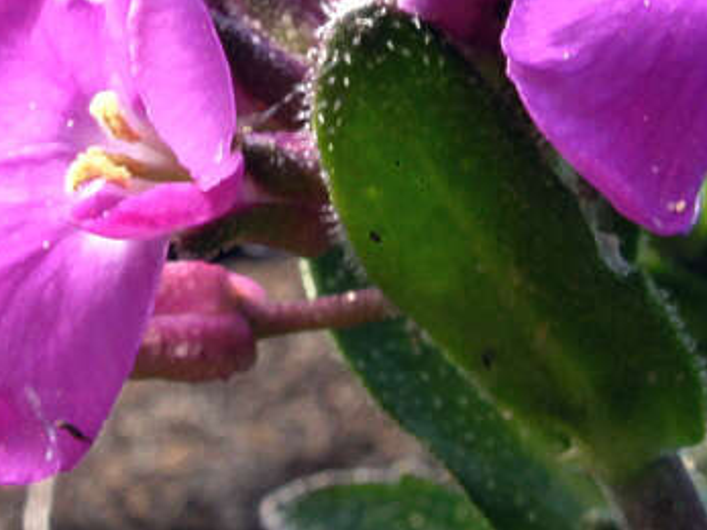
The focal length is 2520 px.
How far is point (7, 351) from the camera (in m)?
0.07
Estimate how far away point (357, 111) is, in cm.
7.4
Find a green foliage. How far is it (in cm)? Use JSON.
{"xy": [492, 245], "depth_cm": 7.7}
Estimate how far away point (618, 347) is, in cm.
7.9
